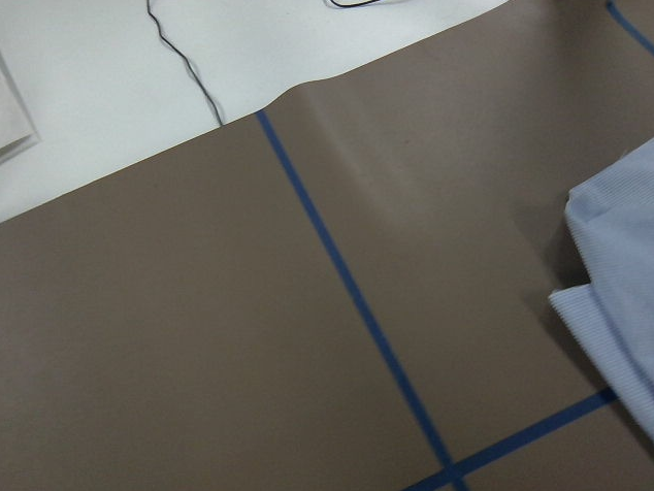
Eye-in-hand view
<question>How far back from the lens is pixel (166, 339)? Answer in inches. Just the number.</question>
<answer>17.9</answer>
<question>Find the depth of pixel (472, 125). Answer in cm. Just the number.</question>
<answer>49.4</answer>
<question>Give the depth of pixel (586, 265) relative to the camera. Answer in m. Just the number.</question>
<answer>0.407</answer>
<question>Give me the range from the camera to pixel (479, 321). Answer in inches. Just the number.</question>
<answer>16.3</answer>
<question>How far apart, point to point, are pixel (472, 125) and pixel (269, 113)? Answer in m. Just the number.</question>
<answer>0.220</answer>
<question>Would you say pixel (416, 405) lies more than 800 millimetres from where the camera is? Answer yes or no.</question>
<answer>No</answer>
